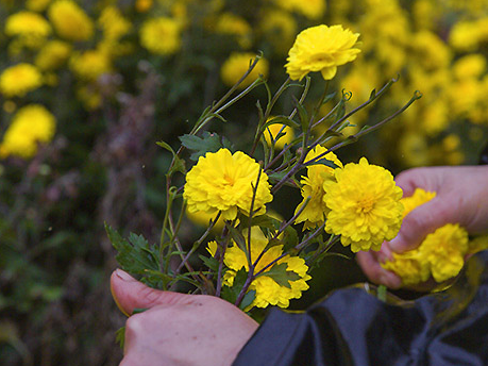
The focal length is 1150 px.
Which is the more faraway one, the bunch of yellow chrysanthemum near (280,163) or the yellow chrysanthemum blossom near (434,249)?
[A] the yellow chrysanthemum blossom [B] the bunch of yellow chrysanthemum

A

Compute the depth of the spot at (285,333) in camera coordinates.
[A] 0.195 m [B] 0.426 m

B

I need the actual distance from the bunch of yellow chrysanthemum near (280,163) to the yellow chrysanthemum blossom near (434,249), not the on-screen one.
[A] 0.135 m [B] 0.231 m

A

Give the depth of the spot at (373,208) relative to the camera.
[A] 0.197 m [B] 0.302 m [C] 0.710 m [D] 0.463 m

D

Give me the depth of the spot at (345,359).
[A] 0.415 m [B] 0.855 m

A

